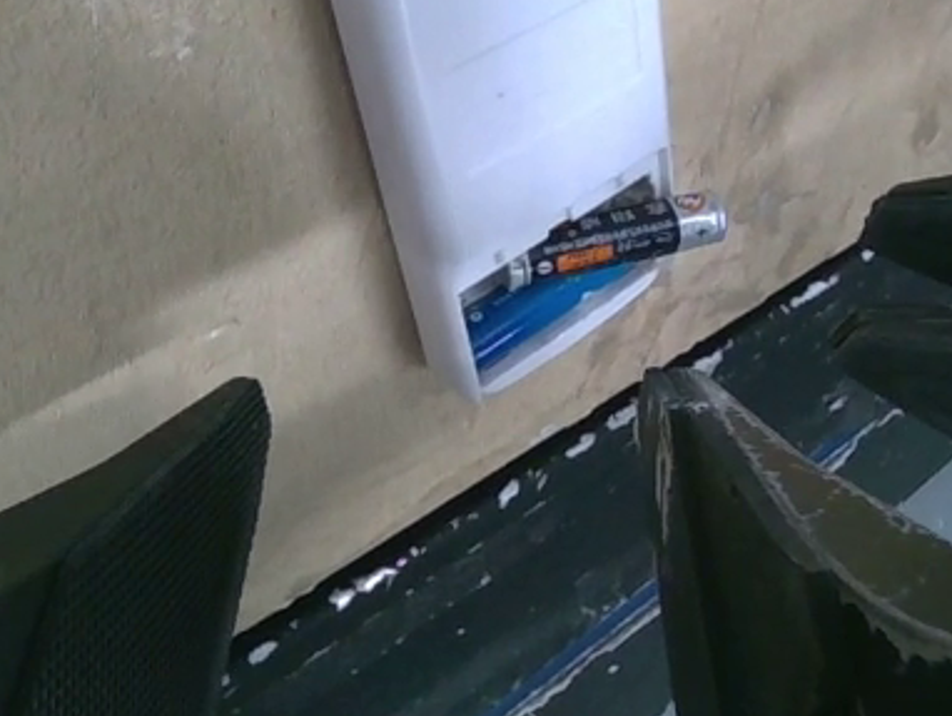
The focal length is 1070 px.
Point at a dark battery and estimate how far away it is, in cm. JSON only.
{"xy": [636, 230], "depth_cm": 19.1}
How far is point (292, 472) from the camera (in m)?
0.186
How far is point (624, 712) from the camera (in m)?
0.282
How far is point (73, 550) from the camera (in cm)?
8.5
